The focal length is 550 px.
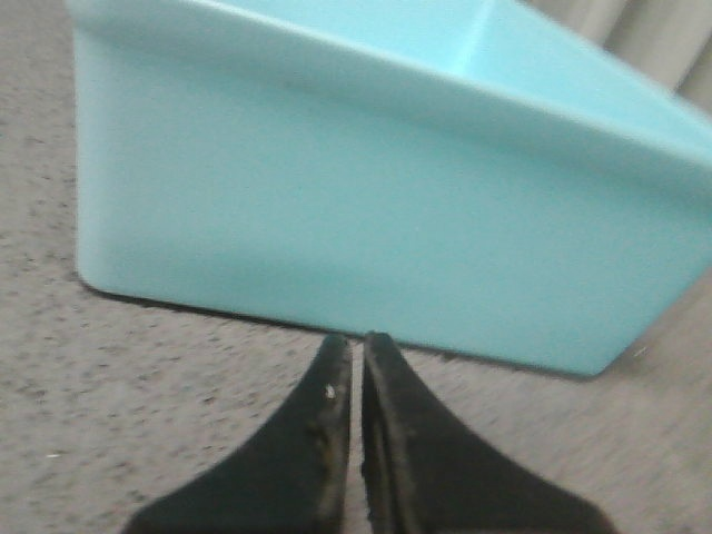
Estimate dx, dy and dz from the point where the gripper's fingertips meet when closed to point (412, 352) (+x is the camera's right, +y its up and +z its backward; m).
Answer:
(0.023, -0.010, -0.103)

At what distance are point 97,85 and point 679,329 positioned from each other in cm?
32.9

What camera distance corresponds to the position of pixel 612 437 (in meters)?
0.23

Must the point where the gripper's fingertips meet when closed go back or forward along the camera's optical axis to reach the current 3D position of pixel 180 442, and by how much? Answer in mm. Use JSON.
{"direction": "forward", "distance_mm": 36}

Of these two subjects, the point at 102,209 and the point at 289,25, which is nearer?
the point at 289,25

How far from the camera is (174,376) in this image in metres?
0.17

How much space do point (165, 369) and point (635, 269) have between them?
0.550 feet

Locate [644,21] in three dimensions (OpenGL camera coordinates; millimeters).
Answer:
(325, 251, -624)

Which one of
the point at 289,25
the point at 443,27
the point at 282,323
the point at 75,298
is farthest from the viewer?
the point at 443,27

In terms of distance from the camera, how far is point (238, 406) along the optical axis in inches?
6.62

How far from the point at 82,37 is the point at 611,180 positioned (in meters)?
0.16

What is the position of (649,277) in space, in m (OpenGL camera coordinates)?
(0.110, -0.012, -0.207)

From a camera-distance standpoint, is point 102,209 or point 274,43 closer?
point 274,43

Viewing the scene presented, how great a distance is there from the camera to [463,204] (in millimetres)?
174

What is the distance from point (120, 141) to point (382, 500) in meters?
0.12

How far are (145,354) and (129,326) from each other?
1.3 cm

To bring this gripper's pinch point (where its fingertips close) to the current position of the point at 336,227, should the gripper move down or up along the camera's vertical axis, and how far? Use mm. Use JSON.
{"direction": "up", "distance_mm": 38}

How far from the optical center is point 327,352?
0.331ft

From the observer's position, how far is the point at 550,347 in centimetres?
22.6

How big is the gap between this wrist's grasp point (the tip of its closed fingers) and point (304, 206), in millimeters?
69

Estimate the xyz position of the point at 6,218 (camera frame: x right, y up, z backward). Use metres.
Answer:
(-0.125, 0.009, -0.197)

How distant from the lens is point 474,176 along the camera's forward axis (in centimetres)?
16.8

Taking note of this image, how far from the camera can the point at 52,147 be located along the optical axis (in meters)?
0.24

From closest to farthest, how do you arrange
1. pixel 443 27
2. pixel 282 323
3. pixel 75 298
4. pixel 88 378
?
pixel 88 378
pixel 75 298
pixel 282 323
pixel 443 27

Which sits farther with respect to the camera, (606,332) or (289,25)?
(606,332)

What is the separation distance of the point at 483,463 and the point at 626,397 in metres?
0.22

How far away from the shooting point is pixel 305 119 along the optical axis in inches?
5.86
